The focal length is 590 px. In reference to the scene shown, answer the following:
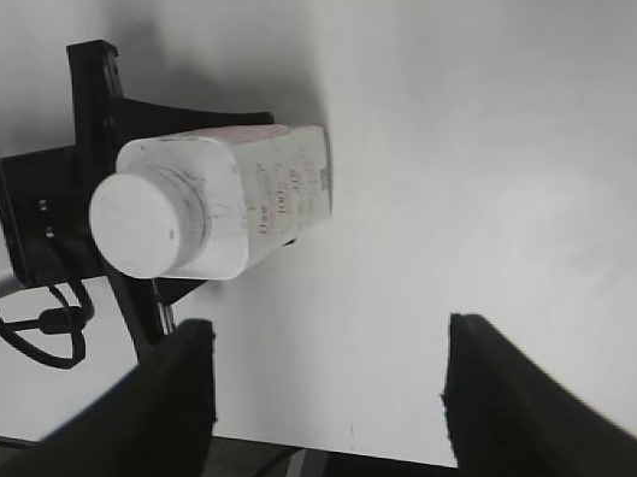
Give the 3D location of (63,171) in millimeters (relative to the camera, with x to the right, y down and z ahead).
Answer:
(-115, -30, 271)

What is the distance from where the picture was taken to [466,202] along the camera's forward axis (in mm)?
288

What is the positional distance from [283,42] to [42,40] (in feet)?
0.509

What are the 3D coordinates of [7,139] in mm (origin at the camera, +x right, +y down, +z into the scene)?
(-199, -64, 387)

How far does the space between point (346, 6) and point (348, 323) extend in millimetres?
166

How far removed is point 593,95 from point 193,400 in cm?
22.3

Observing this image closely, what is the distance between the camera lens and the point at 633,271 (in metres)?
0.267

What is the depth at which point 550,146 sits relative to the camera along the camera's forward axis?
0.266 metres

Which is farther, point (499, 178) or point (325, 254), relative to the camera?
point (325, 254)

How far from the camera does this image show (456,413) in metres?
0.110

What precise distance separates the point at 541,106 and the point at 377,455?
0.709 feet

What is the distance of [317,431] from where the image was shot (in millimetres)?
360

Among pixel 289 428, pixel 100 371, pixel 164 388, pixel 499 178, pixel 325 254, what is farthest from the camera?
pixel 100 371

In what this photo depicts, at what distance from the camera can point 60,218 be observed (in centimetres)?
26.5

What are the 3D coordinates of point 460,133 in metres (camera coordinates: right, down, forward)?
(0.068, -0.050, 0.280)

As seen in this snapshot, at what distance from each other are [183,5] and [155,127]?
0.080m

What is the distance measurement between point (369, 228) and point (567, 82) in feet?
0.383

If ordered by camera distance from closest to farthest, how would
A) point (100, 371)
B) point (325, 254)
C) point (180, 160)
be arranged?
point (180, 160) → point (325, 254) → point (100, 371)

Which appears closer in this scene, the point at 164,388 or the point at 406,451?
the point at 164,388

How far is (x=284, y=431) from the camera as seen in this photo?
1.212 ft

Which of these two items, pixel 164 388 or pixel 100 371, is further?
pixel 100 371

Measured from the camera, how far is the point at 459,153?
0.283m

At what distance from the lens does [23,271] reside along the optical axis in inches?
9.05
